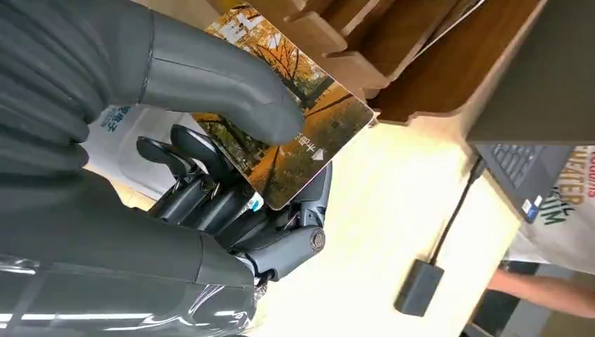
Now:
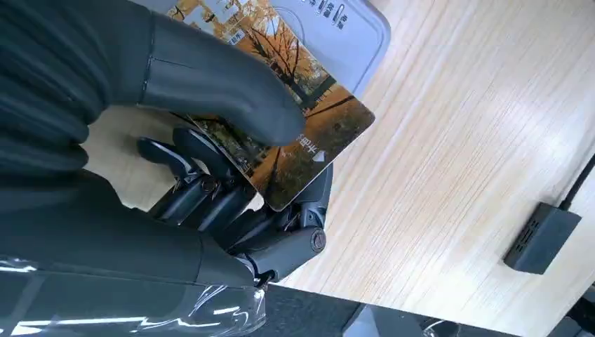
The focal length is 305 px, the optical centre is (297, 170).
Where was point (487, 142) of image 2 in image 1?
[376, 216]
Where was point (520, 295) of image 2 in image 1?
[411, 335]
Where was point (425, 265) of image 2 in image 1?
[336, 311]
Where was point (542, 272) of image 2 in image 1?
[422, 315]
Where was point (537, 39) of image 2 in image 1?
[401, 151]
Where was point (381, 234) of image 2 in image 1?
[301, 286]
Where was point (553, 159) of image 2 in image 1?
[421, 227]
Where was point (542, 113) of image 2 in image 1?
[410, 196]
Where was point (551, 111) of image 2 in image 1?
[416, 195]
